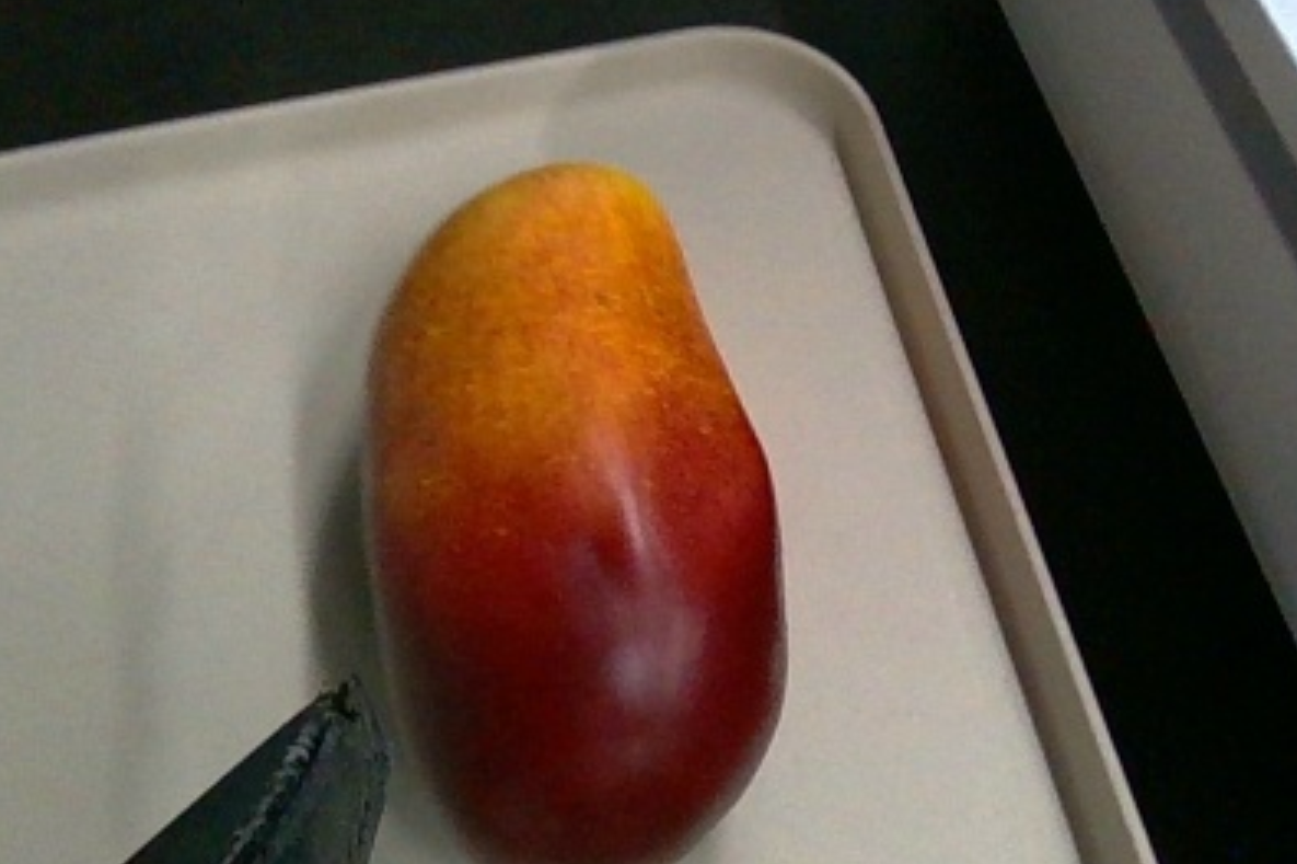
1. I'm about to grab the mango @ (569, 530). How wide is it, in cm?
5.7 centimeters.
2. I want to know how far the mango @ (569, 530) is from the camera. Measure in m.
0.178 meters.
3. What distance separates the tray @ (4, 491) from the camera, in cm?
24.0 centimeters.
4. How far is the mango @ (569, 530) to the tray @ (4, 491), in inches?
5.1 inches.
